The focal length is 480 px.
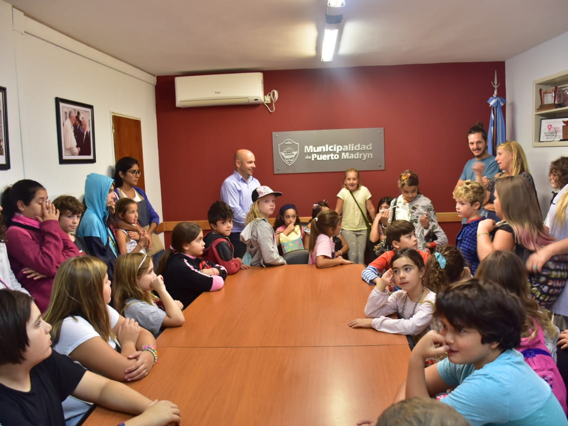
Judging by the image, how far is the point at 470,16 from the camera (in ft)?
12.7

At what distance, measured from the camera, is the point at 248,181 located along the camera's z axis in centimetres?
564

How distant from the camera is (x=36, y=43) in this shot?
12.1 ft

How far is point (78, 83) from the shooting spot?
14.2ft

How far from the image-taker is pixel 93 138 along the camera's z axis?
181 inches

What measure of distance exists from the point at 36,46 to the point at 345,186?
3528mm

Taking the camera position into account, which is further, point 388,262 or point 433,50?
point 433,50

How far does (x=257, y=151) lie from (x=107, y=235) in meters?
2.70

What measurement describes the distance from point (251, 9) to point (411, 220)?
2.29 meters

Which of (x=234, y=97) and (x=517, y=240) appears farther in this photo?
(x=234, y=97)

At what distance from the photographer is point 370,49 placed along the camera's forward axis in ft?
16.7

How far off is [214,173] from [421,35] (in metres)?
3.08

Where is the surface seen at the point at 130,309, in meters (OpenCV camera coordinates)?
(-0.78, 0.49, 2.46)

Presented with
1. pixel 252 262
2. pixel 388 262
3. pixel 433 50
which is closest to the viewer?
pixel 388 262

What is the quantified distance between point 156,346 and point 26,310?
89 centimetres

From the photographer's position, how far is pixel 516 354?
1346 mm

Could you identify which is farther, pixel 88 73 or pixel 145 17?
pixel 88 73

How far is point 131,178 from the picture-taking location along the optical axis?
4.72 metres

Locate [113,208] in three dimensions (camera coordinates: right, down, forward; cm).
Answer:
(-151, -4, 427)

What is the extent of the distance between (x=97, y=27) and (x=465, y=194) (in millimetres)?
3144

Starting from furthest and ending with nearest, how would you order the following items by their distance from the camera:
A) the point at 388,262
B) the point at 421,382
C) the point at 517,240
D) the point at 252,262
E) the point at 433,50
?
the point at 433,50, the point at 252,262, the point at 388,262, the point at 517,240, the point at 421,382

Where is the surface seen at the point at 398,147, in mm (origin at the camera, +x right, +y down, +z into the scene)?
(1471, -847, 6107)

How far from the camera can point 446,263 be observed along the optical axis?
2.38 metres
